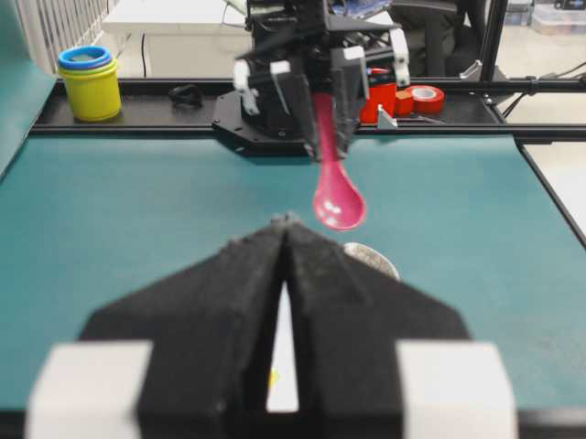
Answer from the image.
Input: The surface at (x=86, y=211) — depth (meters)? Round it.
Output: 0.63 meters
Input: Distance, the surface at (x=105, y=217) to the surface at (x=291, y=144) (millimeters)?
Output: 241 millimeters
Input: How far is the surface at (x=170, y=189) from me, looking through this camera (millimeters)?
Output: 671 millimeters
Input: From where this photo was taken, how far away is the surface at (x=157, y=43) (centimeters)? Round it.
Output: 131 centimeters
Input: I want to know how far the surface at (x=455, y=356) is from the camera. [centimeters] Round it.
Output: 6 centimeters
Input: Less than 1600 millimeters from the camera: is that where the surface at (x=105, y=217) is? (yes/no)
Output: yes
